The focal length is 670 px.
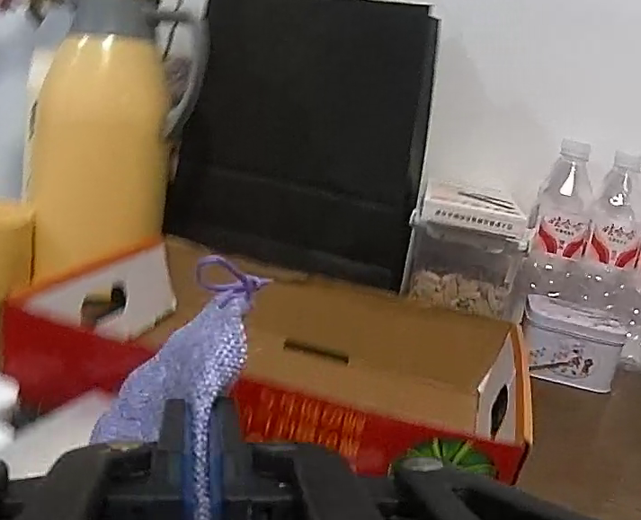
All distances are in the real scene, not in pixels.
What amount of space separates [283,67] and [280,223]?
162mm

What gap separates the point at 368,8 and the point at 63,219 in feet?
1.18

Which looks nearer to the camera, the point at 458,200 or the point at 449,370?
the point at 449,370

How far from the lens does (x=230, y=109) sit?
27.29 inches

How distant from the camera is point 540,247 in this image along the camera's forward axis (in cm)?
68.1

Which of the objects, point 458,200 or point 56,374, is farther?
point 458,200

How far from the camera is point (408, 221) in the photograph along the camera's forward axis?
657 mm

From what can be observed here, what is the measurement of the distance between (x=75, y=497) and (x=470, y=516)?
1.97 inches

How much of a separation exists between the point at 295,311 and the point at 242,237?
0.517 feet

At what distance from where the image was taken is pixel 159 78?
1.980 feet

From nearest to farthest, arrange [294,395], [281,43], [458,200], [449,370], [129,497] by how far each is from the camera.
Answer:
[129,497] < [294,395] < [449,370] < [458,200] < [281,43]

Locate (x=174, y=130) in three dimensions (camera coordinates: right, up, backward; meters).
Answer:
(-0.135, 0.122, -0.608)

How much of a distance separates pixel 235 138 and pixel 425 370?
31.5 cm

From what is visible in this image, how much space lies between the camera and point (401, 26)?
61.6 cm

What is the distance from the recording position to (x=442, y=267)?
64.5cm

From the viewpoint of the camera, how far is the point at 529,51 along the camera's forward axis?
69.5 cm

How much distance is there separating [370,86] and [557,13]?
245 millimetres

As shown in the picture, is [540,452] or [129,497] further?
[540,452]

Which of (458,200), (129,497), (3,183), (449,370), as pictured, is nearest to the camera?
(129,497)

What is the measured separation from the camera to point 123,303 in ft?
1.73

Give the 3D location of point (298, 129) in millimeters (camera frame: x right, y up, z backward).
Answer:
(-21, 133, -675)

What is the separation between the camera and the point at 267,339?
59.0cm

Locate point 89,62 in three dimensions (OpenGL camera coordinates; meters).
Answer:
(-0.208, 0.184, -0.569)
